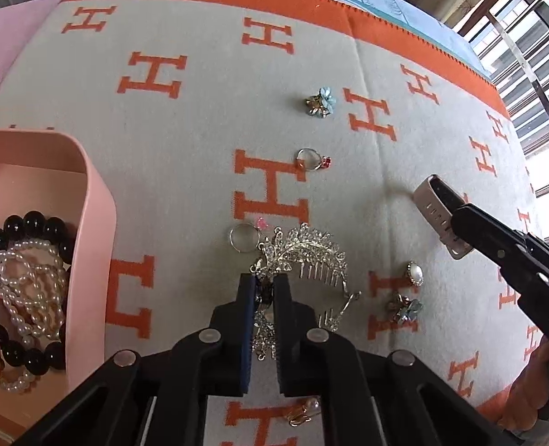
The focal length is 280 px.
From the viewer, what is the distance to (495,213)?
0.235 meters

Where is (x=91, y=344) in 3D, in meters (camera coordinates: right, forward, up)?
(-0.084, 0.100, -0.058)

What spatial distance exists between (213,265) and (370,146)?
0.472 feet

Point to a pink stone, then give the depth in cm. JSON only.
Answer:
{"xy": [245, 236], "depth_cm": 15.6}

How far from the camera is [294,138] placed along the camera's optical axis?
0.181 meters

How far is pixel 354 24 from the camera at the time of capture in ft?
0.821

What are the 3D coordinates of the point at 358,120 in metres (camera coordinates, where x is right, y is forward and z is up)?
(0.067, 0.203, 0.080)

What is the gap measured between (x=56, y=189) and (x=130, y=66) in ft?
0.346

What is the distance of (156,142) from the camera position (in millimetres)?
154

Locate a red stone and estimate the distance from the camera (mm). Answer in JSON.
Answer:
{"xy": [311, 159], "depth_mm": 181}

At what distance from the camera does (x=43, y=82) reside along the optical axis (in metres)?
0.138

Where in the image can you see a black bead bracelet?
(28, 223)

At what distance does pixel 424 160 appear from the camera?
0.705ft

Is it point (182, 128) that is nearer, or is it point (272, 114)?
point (182, 128)

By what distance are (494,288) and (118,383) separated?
30.2 cm

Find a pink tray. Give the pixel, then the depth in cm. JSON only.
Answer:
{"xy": [91, 192], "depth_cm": 9.6}

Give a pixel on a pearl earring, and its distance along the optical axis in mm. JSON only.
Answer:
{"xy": [413, 273], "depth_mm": 176}

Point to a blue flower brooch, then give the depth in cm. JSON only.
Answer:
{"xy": [320, 101], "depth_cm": 18.5}

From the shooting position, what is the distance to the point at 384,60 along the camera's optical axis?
0.243 m

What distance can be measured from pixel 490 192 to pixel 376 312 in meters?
0.211

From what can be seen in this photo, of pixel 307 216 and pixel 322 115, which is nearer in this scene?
pixel 307 216

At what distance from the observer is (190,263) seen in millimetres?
144

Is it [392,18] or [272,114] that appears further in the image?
[392,18]
